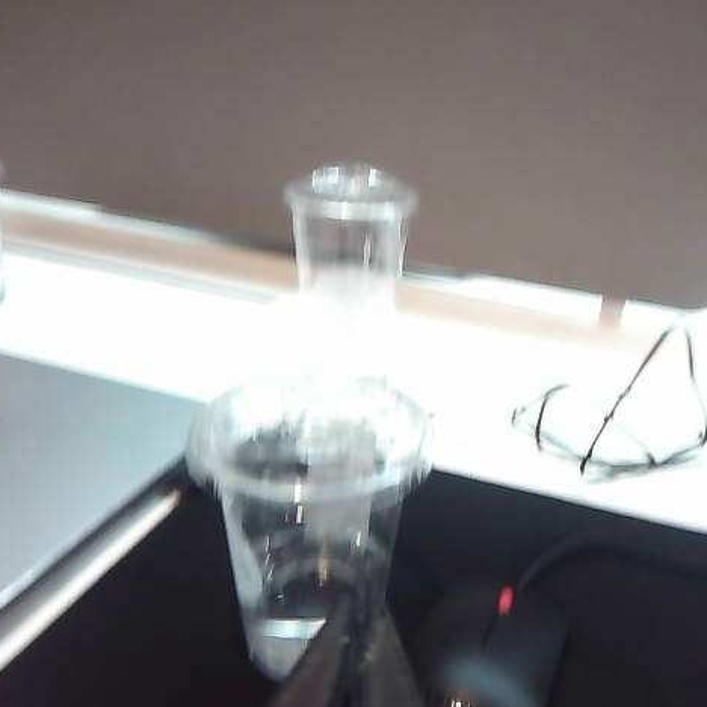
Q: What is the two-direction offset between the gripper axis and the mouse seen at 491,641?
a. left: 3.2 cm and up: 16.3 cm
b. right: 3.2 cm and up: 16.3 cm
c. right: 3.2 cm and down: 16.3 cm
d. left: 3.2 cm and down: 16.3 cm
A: c.
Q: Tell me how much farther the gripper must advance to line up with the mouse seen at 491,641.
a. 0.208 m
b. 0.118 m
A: b.
